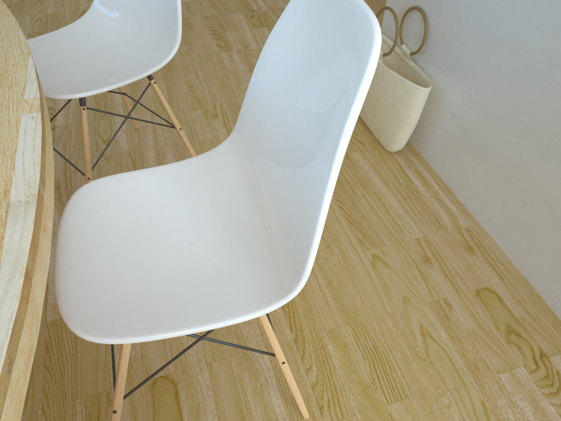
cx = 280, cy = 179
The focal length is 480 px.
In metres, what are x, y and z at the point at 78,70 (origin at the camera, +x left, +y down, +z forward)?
(0.57, -0.31, 1.36)

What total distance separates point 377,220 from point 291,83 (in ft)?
2.81

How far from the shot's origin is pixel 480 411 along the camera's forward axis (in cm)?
113

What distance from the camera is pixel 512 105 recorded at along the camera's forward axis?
135 cm

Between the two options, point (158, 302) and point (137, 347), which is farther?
point (137, 347)

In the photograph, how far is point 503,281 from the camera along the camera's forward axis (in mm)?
1418

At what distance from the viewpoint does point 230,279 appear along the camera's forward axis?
32.8 inches

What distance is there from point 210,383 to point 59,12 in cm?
237

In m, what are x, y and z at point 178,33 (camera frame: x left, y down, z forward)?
(0.28, -0.40, 1.33)

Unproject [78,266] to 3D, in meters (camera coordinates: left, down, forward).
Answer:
(0.35, 0.15, 0.84)

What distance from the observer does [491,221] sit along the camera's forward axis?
153 centimetres

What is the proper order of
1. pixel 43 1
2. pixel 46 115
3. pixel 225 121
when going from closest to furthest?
pixel 46 115, pixel 225 121, pixel 43 1

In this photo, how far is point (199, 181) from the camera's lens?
101 centimetres

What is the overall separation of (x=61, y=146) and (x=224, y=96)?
69cm

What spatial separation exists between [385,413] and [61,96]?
3.59 ft

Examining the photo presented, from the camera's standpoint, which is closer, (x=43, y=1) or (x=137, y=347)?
(x=137, y=347)

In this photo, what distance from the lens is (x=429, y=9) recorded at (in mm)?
1640

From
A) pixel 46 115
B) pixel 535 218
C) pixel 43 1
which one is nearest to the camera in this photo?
pixel 46 115

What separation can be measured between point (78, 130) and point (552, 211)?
1.66 metres

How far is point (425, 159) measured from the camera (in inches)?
72.1

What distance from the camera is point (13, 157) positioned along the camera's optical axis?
2.11ft

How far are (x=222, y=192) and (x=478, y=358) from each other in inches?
31.2

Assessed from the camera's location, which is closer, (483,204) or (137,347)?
(137,347)
